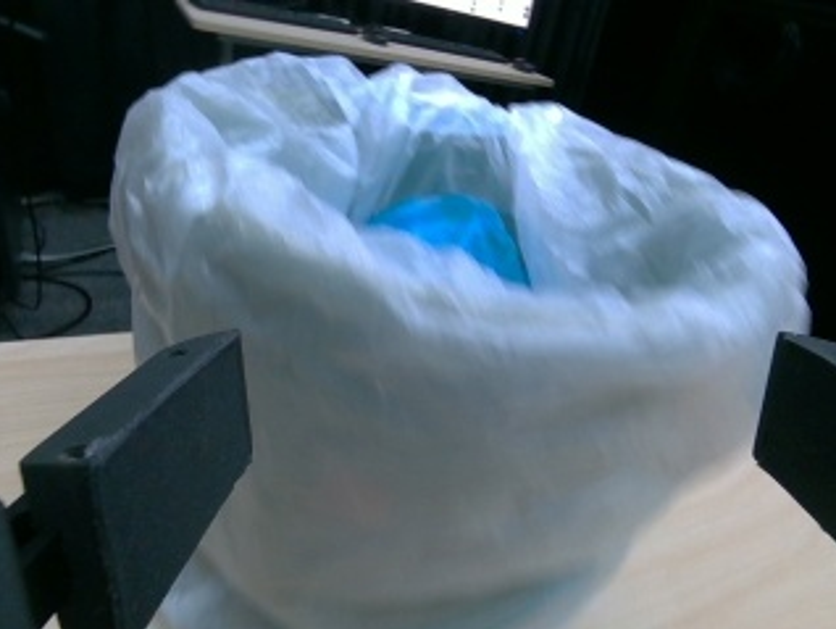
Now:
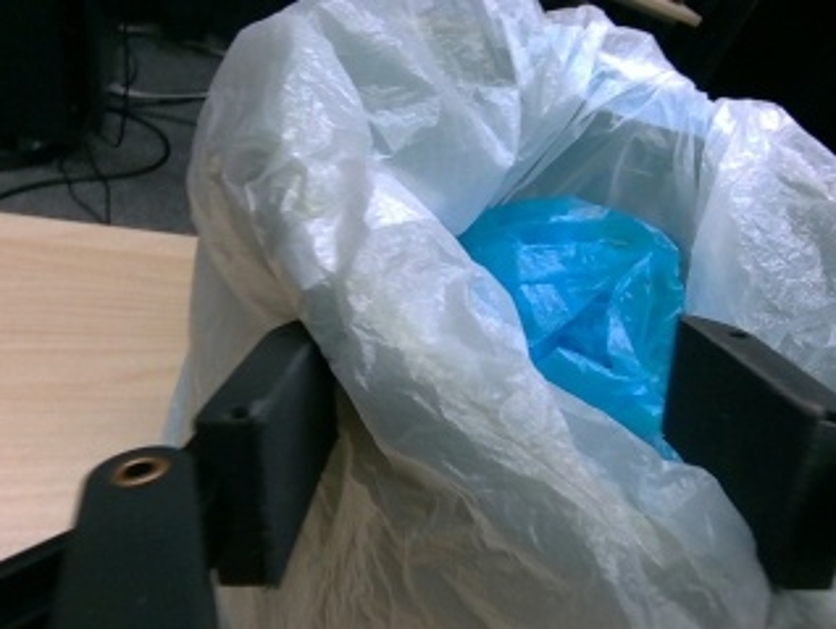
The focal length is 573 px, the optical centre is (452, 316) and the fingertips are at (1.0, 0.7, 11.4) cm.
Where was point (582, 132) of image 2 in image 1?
[415, 151]
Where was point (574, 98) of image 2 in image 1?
[400, 127]
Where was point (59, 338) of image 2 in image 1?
[16, 434]
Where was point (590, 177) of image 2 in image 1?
[433, 183]
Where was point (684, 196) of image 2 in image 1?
[503, 179]
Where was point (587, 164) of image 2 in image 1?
[427, 174]
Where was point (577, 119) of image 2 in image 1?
[408, 142]
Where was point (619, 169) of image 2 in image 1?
[451, 172]
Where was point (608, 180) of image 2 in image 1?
[446, 181]
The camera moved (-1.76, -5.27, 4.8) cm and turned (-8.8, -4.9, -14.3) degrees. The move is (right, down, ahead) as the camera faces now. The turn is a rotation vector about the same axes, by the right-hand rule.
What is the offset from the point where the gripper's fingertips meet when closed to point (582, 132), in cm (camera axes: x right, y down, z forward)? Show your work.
Match in image 1: (415, 151)
Lens distortion: small
Corrected for the turn = (415, 151) rotated by (8.8, 4.9, 14.3) degrees = (519, 53)
Shift in y = 53 - 132 = -79 px
Pixels from centre = 53 - 316 = -263 px
Depth = (focal length · move down - pixels from centre · move ahead) / shift = (573 · (-5.27) - (-263) · 4.8) / (-79) = (-3019.71 - (-1262.4)) / (-79) = -1757.31 / (-79) = 22.2 cm
Right of the camera = (x - centre x) · depth / focal length = (582 - 452) · 22.2 / 573 = 5.0 cm
Down from the camera = (y - centre y) · depth / focal length = (132 - 316) · 22.2 / 573 = -7.1 cm
From the fingertips = (right, down, depth) - fingertips = (5.0, -7.1, 22.2) - (1.0, 0.7, 11.4) = (4.0, -7.8, 10.8) cm
Between the fingers? no
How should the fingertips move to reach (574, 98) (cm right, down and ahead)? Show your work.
Match in image 1: (400, 127)
Lens distortion: small
Corrected for the turn = (400, 127) rotated by (8.8, 4.9, 14.3) degrees = (510, 23)
Shift in y = 23 - 98 = -75 px
Pixels from centre = 23 - 316 = -293 px
Depth = (focal length · move down - pixels from centre · move ahead) / shift = (573 · (-5.27) - (-293) · 4.8) / (-75) = (-3019.71 - (-1406.4)) / (-75) = -1613.31 / (-75) = 21.5 cm
Right of the camera = (x - centre x) · depth / focal length = (574 - 452) · 21.5 / 573 = 4.6 cm
Down from the camera = (y - centre y) · depth / focal length = (98 - 316) · 21.5 / 573 = -8.2 cm
From the fingertips = (right, down, depth) - fingertips = (4.6, -8.2, 21.5) - (1.0, 0.7, 11.4) = (3.6, -8.9, 10.1) cm
Between the fingers? no
